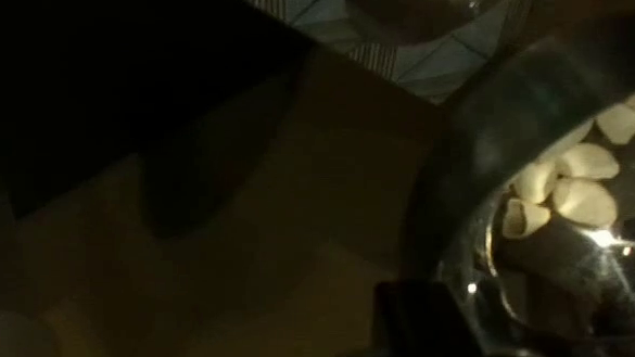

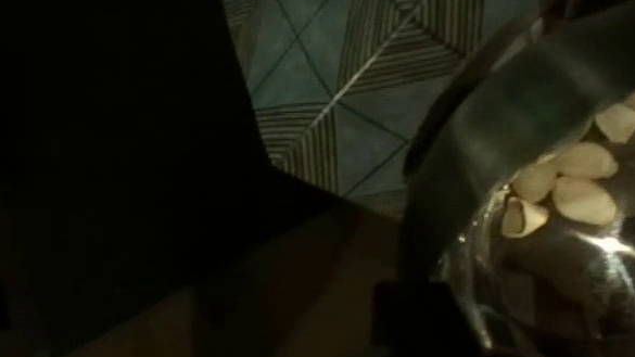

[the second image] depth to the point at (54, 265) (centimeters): 41.6
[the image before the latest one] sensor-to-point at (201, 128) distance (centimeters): 46.8
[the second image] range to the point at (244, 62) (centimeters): 24.7
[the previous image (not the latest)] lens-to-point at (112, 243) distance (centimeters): 45.3
